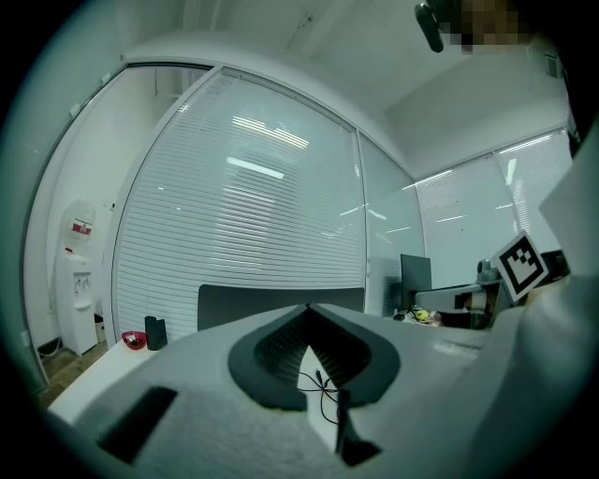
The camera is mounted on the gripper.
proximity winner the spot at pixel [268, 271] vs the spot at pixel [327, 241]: spot at pixel [268, 271]
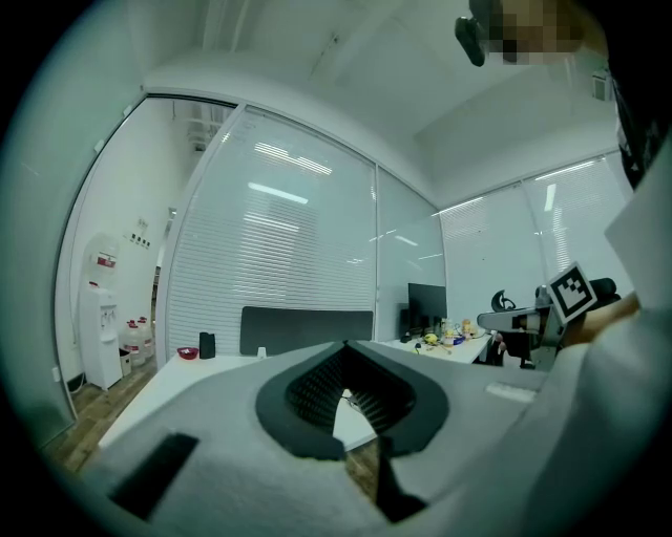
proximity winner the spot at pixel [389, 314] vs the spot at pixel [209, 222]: spot at pixel [209, 222]
